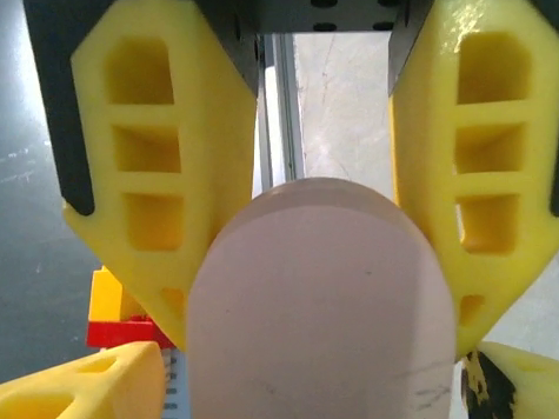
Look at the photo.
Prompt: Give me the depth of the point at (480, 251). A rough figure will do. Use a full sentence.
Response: The point at (480, 251) sits 7 centimeters from the camera.

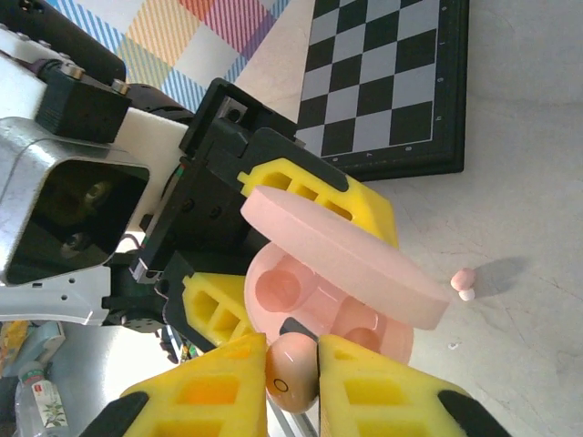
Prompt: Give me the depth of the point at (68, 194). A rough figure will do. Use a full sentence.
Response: The point at (68, 194) sits 10 centimeters from the camera.

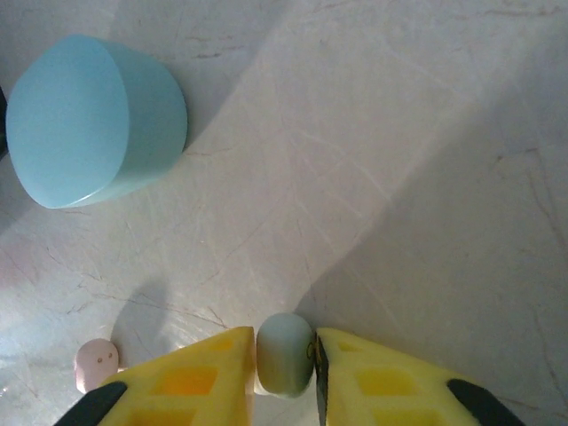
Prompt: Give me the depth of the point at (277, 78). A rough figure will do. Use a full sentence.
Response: The point at (277, 78) sits 9 centimeters from the camera.

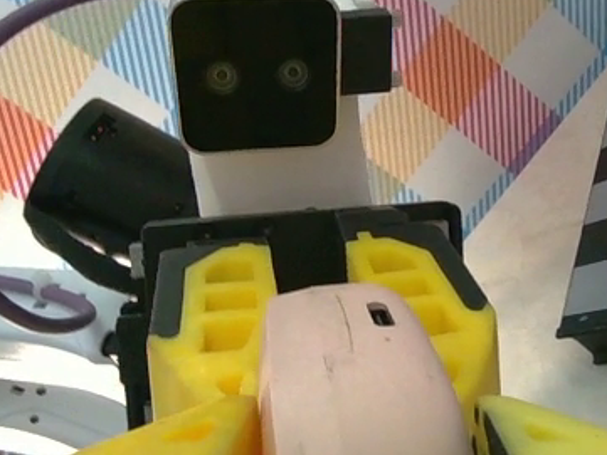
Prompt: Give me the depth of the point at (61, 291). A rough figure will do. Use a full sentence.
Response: The point at (61, 291) sits 35 centimeters from the camera.

